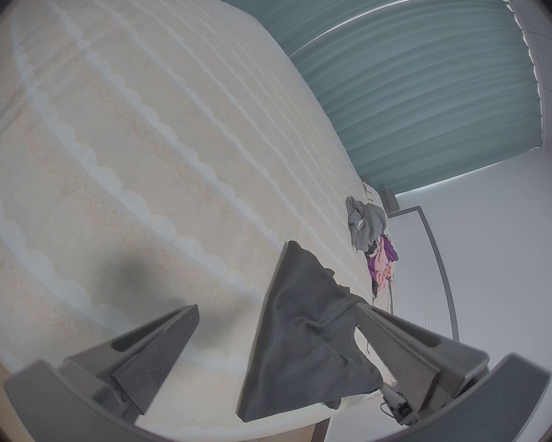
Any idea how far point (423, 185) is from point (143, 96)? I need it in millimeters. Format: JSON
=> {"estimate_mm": 2193}
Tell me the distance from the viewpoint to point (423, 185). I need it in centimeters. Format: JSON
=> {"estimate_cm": 145.8}
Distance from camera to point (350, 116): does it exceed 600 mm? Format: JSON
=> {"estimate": true}
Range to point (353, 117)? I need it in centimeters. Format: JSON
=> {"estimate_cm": 128.6}
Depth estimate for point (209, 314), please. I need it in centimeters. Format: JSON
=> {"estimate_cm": 12.8}
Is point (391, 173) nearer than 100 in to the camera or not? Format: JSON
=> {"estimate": true}
